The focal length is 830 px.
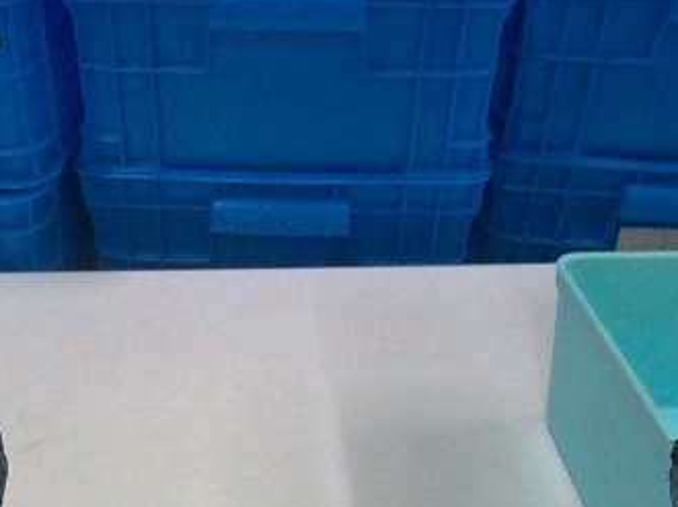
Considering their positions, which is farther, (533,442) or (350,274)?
(350,274)

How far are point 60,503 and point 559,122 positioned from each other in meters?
0.453

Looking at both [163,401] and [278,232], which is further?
[278,232]

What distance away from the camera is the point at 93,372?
1.625ft

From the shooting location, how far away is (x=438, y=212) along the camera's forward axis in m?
0.640

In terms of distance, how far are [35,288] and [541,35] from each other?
405mm

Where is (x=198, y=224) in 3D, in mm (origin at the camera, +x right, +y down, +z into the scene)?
(-108, -22, 632)

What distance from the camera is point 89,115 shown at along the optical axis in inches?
23.14

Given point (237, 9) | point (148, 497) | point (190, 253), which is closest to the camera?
point (148, 497)

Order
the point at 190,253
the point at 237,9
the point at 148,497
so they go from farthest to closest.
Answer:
the point at 190,253
the point at 237,9
the point at 148,497

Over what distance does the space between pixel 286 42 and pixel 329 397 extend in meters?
0.242

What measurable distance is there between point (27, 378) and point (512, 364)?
0.293 metres

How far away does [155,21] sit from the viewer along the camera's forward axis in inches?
21.68

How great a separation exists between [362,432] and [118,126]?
28.8cm

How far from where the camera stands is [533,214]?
69.1 centimetres

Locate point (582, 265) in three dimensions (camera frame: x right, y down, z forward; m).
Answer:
(0.123, 0.006, 0.434)

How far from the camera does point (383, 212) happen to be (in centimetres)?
63.5

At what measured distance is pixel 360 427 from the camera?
1.527 feet

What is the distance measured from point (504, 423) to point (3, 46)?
38.4 centimetres

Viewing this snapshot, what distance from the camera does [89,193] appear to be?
0.617m

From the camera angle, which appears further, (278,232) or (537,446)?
(278,232)

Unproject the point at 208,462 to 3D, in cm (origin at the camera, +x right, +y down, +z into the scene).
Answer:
(-6.9, 11.1, 43.8)

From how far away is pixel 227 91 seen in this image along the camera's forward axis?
58.1 centimetres
